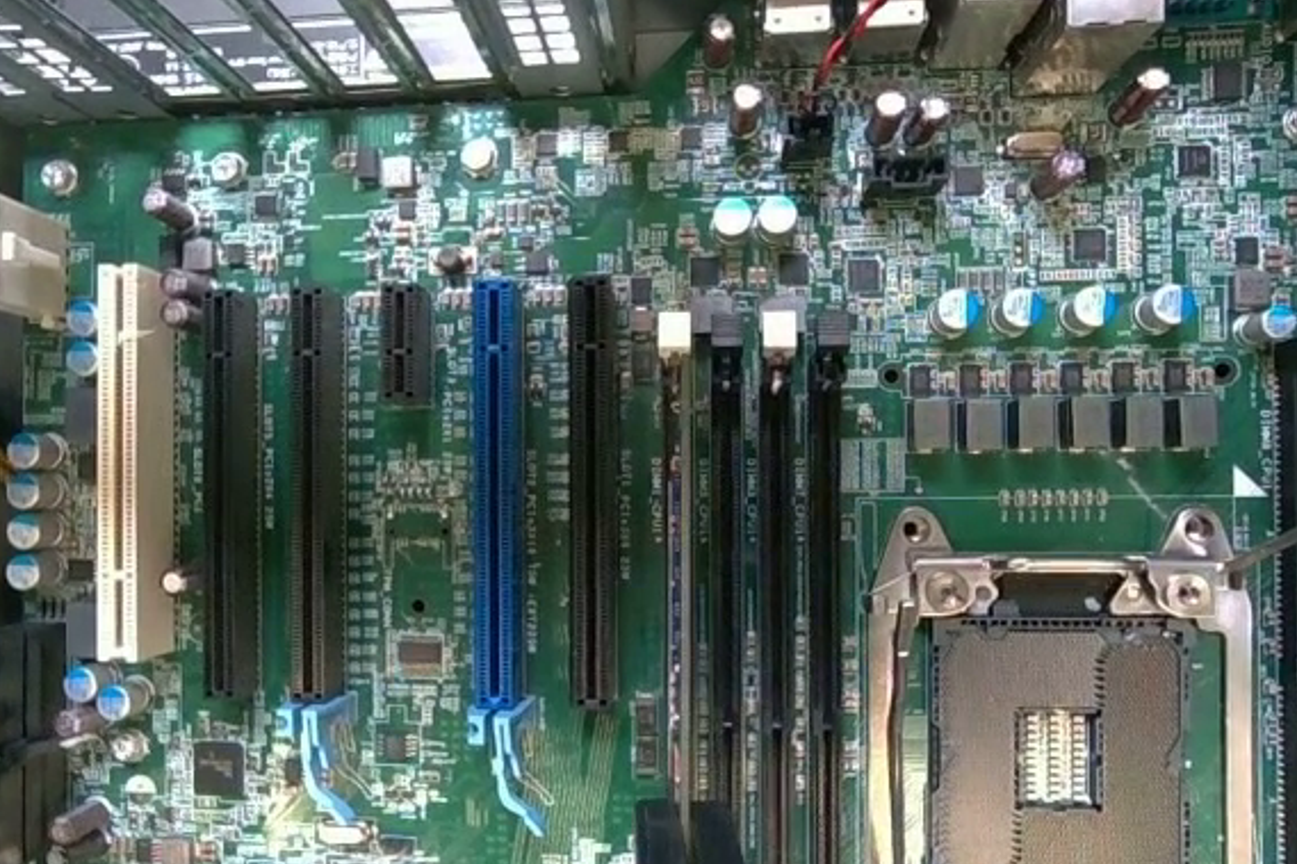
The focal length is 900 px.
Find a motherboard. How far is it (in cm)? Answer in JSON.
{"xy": [555, 461], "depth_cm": 19.7}
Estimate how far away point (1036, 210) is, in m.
0.19
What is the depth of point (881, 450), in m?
0.19
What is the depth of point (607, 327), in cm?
18.9
